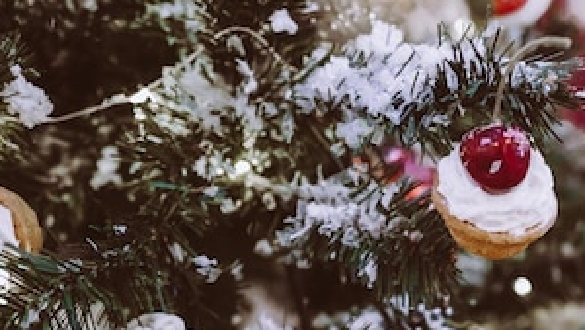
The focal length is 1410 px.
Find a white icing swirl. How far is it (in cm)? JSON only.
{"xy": [498, 206], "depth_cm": 49.1}
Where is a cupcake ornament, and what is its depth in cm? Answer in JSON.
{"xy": [496, 190], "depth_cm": 49.0}
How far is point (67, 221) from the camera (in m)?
0.59
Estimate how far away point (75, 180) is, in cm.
58.4
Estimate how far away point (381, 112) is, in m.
0.50
